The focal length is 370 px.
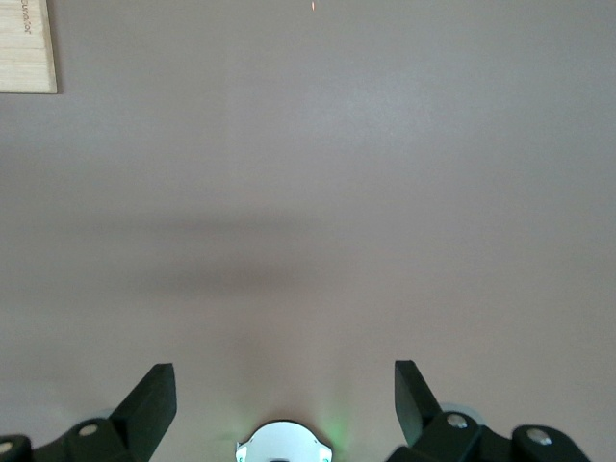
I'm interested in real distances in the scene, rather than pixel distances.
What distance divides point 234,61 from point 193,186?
0.695 feet

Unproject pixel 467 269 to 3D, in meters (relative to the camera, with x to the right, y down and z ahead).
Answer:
(0.275, 0.064, 0.651)

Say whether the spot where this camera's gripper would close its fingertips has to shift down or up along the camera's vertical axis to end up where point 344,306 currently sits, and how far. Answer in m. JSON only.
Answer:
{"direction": "down", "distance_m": 0.073}

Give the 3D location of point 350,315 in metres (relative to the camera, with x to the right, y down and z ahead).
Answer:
(0.073, 0.149, 0.671)

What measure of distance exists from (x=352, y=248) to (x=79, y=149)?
1.606 ft

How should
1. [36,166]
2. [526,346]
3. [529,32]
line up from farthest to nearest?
[526,346], [36,166], [529,32]

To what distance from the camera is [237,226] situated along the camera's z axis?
64.0 centimetres

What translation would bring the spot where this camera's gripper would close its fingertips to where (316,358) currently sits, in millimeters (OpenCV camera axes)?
(21, 174, 525)

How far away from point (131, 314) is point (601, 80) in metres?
0.882

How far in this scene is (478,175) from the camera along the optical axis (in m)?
0.618

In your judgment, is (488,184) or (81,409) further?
(81,409)

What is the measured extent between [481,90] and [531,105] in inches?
3.36

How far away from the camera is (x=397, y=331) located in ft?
2.218

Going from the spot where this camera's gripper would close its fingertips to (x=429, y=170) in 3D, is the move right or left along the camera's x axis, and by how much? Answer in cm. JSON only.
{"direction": "right", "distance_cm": 20.9}

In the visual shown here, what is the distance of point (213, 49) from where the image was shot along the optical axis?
584 millimetres

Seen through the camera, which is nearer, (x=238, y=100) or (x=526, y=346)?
(x=238, y=100)

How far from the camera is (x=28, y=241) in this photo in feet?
2.128

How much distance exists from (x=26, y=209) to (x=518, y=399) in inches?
37.70

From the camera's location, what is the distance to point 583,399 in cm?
69.9

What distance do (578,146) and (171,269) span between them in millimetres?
718

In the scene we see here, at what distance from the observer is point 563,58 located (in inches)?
22.79

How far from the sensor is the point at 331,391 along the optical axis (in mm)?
702

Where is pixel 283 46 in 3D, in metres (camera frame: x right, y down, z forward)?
(-0.042, -0.292, 0.582)

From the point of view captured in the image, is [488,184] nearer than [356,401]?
Yes

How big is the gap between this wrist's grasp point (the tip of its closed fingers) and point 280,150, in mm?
492

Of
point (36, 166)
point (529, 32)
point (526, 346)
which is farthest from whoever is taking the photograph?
point (526, 346)

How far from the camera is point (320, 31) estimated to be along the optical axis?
1.891 feet
